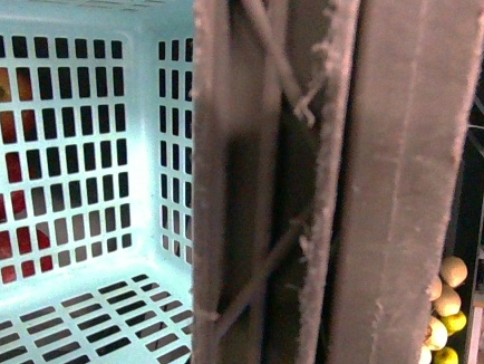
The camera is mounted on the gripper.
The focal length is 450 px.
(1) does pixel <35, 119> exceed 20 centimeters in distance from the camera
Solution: yes
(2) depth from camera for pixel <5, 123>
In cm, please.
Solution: 28.7
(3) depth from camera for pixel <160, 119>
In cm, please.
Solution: 32.6
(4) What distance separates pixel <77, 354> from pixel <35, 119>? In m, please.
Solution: 0.153
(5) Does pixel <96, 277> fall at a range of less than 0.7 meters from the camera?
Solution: yes
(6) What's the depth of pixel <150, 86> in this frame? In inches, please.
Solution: 13.0
